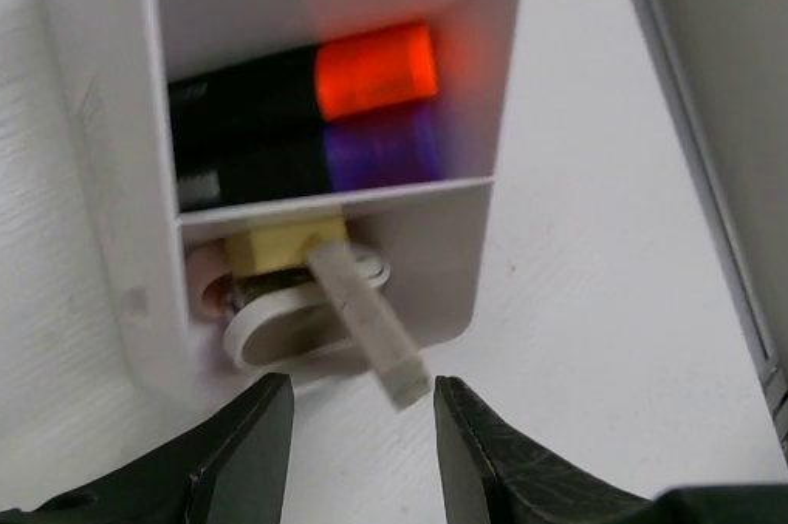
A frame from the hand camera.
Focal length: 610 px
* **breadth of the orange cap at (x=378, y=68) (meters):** 0.020
